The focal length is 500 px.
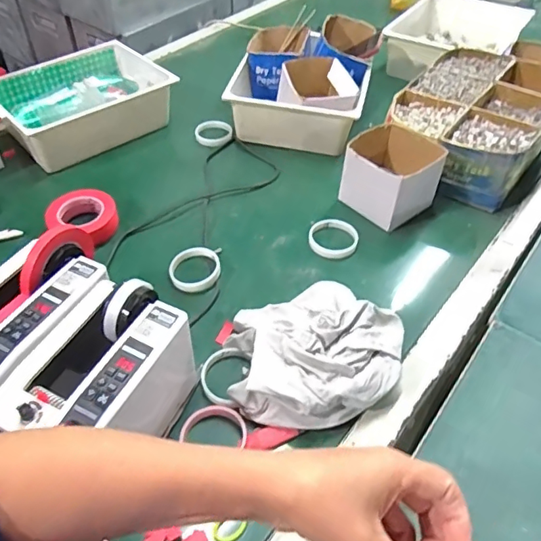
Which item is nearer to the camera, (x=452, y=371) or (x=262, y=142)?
(x=452, y=371)

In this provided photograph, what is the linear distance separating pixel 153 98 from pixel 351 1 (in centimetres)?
105.4

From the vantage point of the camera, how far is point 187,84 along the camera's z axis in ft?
4.191

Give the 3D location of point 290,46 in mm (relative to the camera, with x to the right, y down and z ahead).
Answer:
(48, -558, 1225)

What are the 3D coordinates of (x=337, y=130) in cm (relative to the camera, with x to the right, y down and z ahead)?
(13.7, -29.1, 103.9)

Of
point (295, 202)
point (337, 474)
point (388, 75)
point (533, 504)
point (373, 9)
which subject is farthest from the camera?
point (373, 9)

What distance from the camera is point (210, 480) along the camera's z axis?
0.276 m

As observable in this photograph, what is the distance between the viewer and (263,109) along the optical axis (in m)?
1.040

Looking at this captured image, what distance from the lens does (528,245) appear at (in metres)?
0.894

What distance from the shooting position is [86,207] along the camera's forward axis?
2.956 ft

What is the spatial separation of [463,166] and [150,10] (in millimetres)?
1291

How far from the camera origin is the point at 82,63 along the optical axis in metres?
1.163

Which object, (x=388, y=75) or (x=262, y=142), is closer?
(x=262, y=142)

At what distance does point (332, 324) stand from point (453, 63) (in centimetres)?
76.8

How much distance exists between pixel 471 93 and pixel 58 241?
0.838m

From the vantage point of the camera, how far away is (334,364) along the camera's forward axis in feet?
2.161

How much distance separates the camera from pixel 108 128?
1.042m

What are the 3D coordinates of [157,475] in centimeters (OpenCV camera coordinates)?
(-6.2, 11.0, 27.7)

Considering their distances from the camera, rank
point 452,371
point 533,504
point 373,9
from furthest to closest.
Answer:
1. point 373,9
2. point 452,371
3. point 533,504

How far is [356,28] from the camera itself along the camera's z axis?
3.792 feet

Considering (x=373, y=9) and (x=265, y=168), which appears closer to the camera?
(x=265, y=168)

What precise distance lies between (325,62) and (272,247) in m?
0.478

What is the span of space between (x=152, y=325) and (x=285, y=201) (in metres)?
0.442
